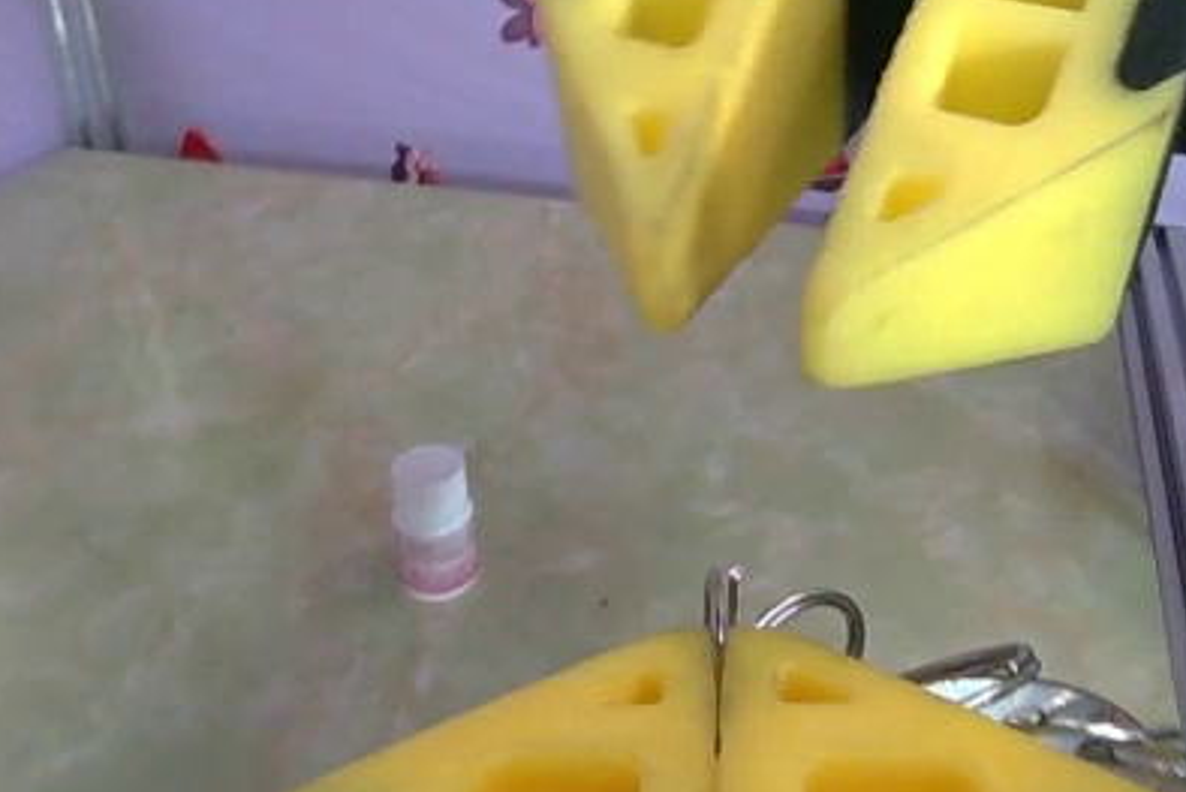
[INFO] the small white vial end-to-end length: 6 cm
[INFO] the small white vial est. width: 3 cm
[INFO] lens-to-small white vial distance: 41 cm
